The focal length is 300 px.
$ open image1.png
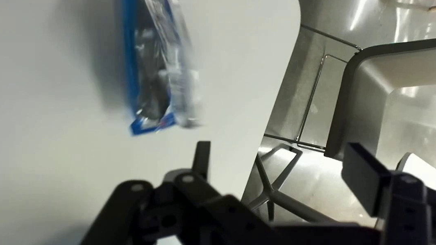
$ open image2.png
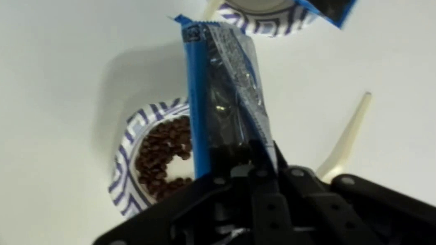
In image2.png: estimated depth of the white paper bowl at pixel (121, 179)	28.2 centimetres
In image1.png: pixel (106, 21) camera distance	23.1 centimetres
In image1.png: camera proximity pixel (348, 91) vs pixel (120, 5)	pixel (120, 5)
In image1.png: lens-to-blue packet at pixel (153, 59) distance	24.2 centimetres
